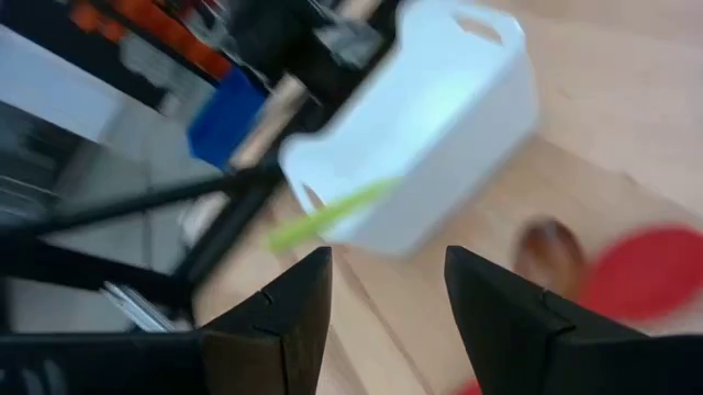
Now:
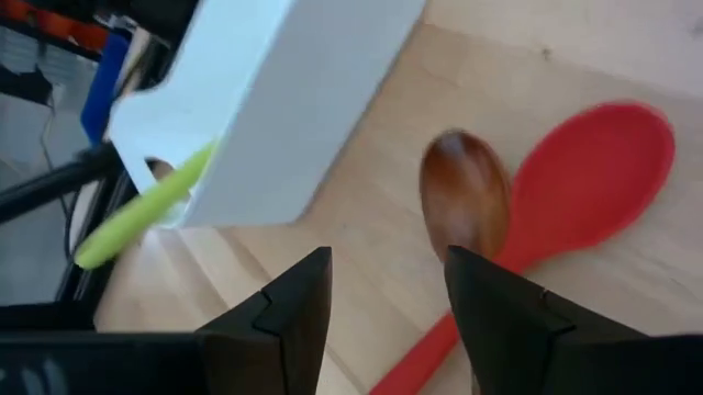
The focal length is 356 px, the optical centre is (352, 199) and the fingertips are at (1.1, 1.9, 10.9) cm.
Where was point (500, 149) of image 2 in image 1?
[583, 239]
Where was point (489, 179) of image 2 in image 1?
[572, 260]
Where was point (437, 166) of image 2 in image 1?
[532, 242]
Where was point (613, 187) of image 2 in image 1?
[665, 283]
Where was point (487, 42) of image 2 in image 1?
[584, 160]
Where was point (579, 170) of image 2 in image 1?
[641, 267]
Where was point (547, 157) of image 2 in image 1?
[619, 253]
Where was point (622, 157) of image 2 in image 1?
[674, 262]
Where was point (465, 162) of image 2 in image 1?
[555, 245]
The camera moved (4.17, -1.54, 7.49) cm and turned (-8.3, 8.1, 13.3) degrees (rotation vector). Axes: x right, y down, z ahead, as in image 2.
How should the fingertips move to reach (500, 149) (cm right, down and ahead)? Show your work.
In image 1: (583, 239)
Lens distortion: small, but the parallax is too slight for a reliable depth
Depth by eye ≈ 16.9 cm
Right of the camera = (x - centre x) · depth / focal length = (500 - 352) · 16.9 / 356 = 7.0 cm
Down from the camera = (y - centre y) · depth / focal length = (149 - 199) · 16.9 / 356 = -2.4 cm
From the fingertips = (right, down, depth) - fingertips = (7.0, -2.4, 16.9) - (1.1, 1.9, 10.9) = (5.9, -4.3, 6.0) cm
If I closed now, would that point be between the fingertips? no
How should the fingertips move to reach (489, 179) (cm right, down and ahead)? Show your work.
In image 1: (572, 260)
Lens distortion: small
Without the rotation = (572, 260) rotated by (8.3, -8.1, -13.3) degrees = (509, 163)
Disparity in x = 509 - 489 = 20 px
Pixels from centre = 509 - 352 = 157 px
Depth = (focal length · move right - pixels from centre · move ahead) / disparity = (356 · 4.17 - 157 · 7.49) / 20 = (1484.52 - 1175.93) / 20 = 308.59 / 20 = 15.4 cm
Right of the camera = (x - centre x) · depth / focal length = (489 - 352) · 15.4 / 356 = 5.9 cm
Down from the camera = (y - centre y) · depth / focal length = (179 - 199) · 15.4 / 356 = -0.9 cm
From the fingertips = (right, down, depth) - fingertips = (5.9, -0.9, 15.4) - (1.1, 1.9, 10.9) = (4.8, -2.8, 4.5) cm
If I closed now, would that point be between the fingertips? no
